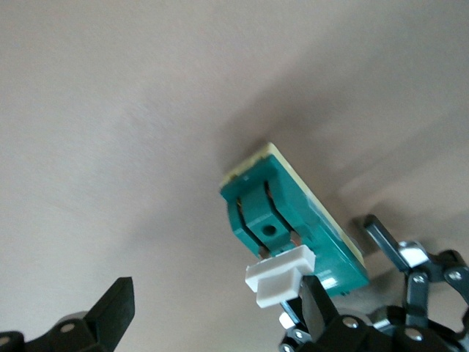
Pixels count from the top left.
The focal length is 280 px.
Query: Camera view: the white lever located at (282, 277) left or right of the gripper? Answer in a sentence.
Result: Relative to the gripper, the white lever located at (282, 277) is on the right.
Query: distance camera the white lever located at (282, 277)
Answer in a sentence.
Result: The image puts the white lever located at (282, 277) at a depth of 16.1cm.
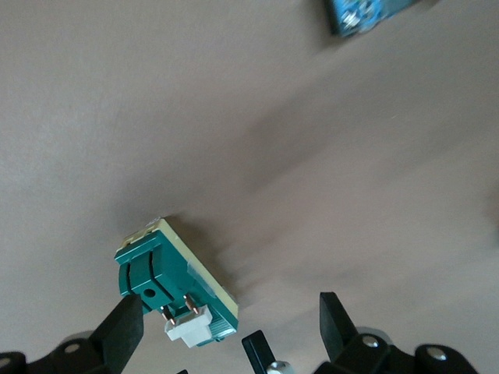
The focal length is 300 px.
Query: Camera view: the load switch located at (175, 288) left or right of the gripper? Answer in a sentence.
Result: Relative to the gripper, the load switch located at (175, 288) is on the left.
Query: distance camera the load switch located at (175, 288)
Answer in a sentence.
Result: The image puts the load switch located at (175, 288) at a depth of 22.3cm.
